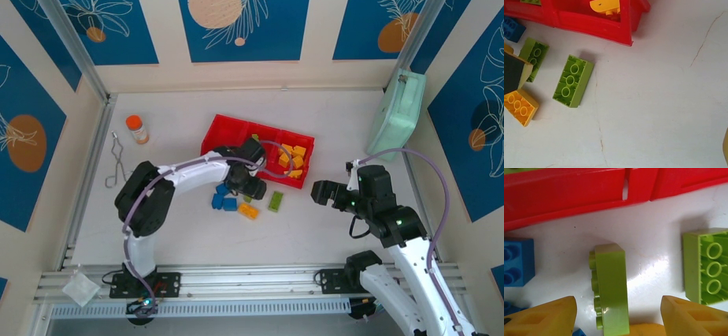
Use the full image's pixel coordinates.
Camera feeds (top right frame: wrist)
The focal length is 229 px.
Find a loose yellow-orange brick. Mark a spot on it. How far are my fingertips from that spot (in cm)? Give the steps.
Where the fingertips would meet: pixel (610, 135), depth ≈ 9.4 cm
Loose yellow-orange brick: pixel (520, 106), depth ≈ 32.8 cm
Forward = object depth - fingertip depth = 32.8 - 9.4 = 23.4 cm
Right of the fingertips ≈ -12.7 cm
Down from the fingertips ≈ 4.2 cm
Total distance = sqrt(forward^2 + right^2 + down^2) = sqrt(23.4^2 + (-12.7)^2 + 4.2^2) = 27.0 cm
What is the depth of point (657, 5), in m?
0.296
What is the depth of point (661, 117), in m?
0.263
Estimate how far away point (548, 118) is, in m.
0.328
